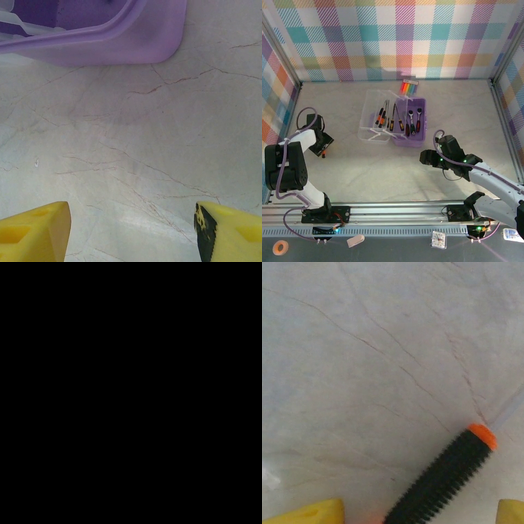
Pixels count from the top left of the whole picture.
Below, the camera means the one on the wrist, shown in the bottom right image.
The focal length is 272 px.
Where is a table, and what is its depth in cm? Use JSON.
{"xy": [305, 348], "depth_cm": 8.2}
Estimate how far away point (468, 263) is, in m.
0.09
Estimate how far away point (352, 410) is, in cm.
8.8
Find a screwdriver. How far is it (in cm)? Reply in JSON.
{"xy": [440, 485], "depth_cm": 8.6}
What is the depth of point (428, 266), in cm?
8.3
